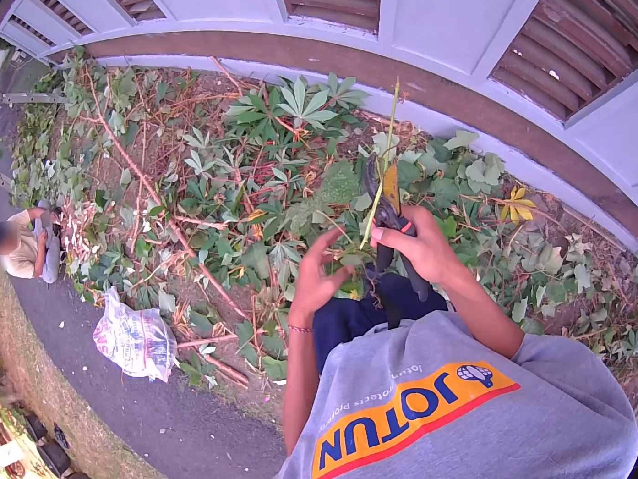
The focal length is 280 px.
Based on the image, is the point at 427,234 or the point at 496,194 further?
the point at 496,194

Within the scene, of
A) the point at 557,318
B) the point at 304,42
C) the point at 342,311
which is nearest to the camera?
the point at 342,311

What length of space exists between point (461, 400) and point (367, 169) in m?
1.270

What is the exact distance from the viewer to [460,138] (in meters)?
1.083

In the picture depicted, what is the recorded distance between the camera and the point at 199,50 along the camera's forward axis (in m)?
1.247

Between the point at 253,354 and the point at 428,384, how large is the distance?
1.336 meters

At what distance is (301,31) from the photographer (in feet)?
2.850

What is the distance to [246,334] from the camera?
52.65 inches

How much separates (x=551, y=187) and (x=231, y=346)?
6.483 feet

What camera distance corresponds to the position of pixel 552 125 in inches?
27.89

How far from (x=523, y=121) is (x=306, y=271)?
102.7cm

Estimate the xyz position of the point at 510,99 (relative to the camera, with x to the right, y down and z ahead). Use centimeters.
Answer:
(67.1, -50.4, 73.7)

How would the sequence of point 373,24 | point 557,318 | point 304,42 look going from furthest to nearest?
1. point 557,318
2. point 304,42
3. point 373,24

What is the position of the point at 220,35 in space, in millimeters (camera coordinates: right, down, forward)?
(-490, -982, 1036)

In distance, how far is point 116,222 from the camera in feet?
5.108

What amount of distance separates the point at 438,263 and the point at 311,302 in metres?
0.210

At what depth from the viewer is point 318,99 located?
1051 millimetres

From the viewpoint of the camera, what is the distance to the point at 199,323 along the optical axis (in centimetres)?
144.0

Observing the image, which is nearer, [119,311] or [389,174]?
[389,174]

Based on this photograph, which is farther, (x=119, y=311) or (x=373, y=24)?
(x=119, y=311)

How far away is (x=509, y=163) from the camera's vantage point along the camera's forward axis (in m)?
1.181

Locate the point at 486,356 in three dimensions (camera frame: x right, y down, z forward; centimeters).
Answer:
(19.2, 13.6, 26.4)

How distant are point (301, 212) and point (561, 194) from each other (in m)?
1.530
